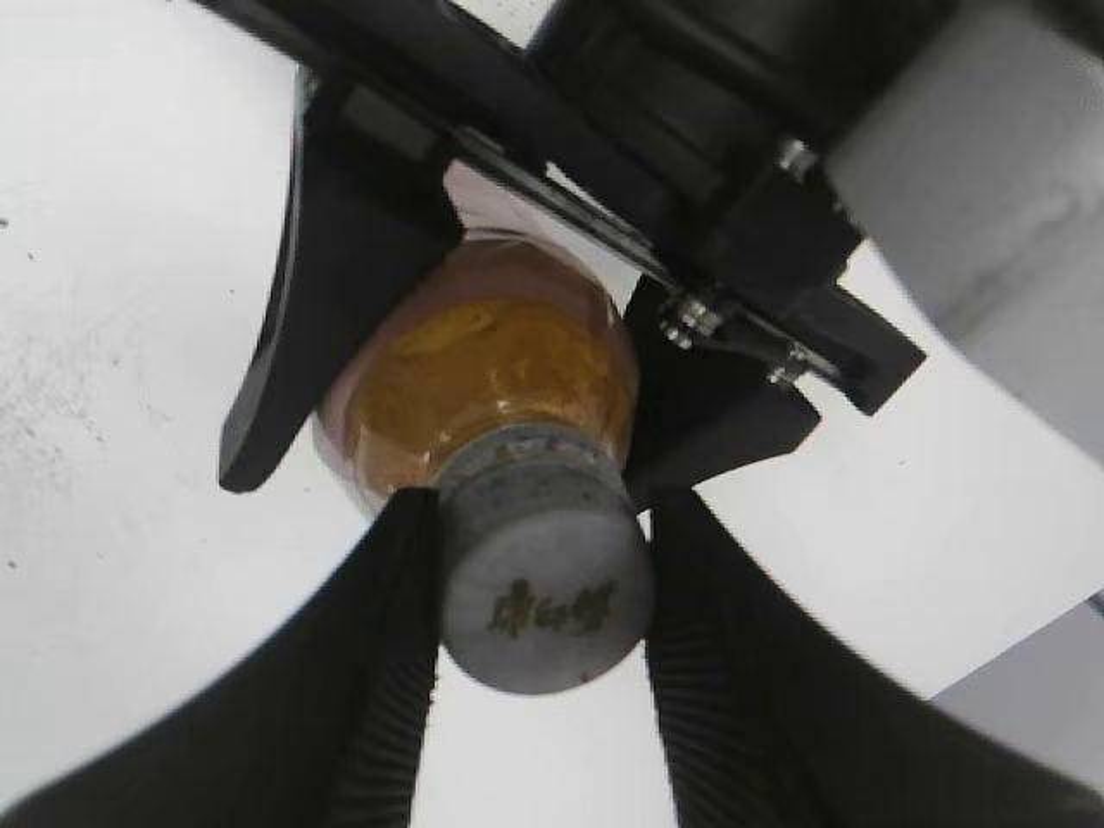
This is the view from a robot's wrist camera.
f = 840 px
What is the camera-relative position of the bottle, in centimetres, with the axes x right, y down, z forward?

(-1.0, 0.2, 12.8)

